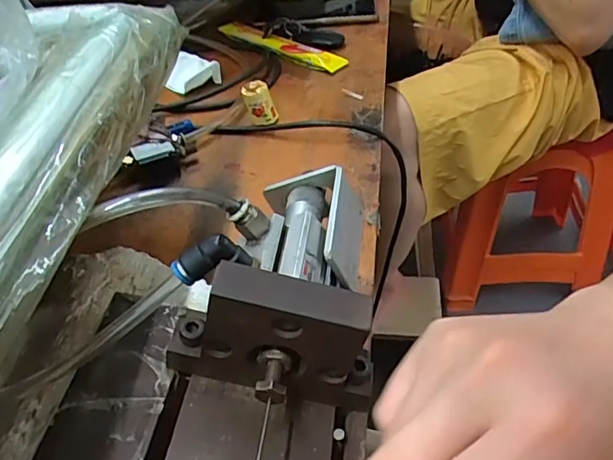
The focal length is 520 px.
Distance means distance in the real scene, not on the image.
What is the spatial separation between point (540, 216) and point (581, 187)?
123mm

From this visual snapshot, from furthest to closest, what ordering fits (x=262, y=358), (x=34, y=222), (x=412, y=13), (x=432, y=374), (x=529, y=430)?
(x=412, y=13) > (x=262, y=358) > (x=34, y=222) > (x=432, y=374) > (x=529, y=430)

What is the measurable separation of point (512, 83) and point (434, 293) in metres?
0.46

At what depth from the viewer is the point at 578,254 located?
1085 millimetres

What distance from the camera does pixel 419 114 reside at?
2.259 ft

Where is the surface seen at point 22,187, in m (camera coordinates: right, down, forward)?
(-0.117, -0.018, 0.215)

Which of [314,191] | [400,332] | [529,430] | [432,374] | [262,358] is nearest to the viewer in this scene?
[529,430]

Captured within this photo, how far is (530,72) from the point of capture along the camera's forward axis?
743 millimetres

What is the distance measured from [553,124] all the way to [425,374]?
69.1 centimetres

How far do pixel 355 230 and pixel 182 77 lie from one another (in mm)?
373

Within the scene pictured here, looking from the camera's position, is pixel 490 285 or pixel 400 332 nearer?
pixel 400 332

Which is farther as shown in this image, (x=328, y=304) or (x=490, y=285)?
(x=490, y=285)

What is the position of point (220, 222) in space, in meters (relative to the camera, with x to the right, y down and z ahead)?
(-0.071, -0.006, 0.434)

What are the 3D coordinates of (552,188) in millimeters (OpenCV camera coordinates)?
(624, -105, 1325)

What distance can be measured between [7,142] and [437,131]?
57.0cm

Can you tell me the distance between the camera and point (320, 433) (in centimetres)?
26.0

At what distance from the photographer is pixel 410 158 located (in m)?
0.71

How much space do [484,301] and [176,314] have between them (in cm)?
102.8

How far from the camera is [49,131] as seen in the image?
9.49 inches

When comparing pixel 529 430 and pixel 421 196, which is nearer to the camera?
pixel 529 430

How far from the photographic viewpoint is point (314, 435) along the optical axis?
258 mm

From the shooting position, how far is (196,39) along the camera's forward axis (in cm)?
65.4

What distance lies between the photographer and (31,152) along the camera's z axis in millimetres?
228
